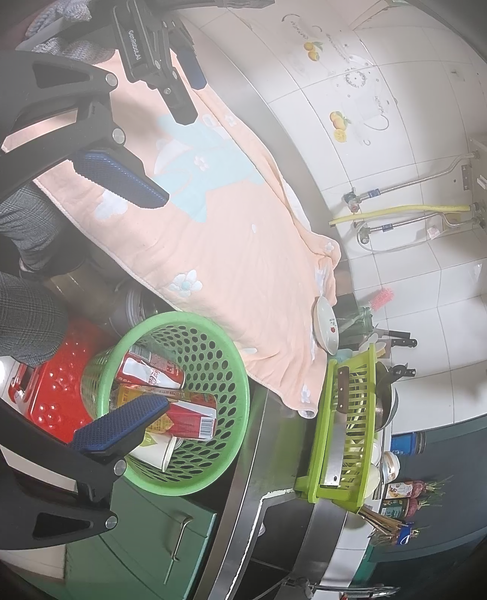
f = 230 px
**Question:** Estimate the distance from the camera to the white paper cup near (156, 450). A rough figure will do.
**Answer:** Roughly 261 millimetres

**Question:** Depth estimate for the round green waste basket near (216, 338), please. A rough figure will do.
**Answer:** Roughly 367 millimetres

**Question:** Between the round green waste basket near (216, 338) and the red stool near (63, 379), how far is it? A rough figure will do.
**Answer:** Roughly 326 millimetres

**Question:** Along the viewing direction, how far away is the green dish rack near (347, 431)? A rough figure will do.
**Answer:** Roughly 426 millimetres

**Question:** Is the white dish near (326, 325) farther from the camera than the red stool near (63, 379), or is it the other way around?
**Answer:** The white dish

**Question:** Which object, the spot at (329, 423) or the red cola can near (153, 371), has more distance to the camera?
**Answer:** The spot at (329, 423)

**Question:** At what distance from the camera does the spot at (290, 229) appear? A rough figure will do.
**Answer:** Roughly 632 millimetres

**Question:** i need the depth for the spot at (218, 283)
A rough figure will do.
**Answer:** Roughly 332 millimetres

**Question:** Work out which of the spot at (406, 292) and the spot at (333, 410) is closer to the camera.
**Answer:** The spot at (333, 410)

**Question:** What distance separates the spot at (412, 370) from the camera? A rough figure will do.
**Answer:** Roughly 613 millimetres

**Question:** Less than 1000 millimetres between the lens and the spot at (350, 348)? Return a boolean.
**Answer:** True

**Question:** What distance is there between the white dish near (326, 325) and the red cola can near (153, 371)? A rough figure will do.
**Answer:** Roughly 575 millimetres

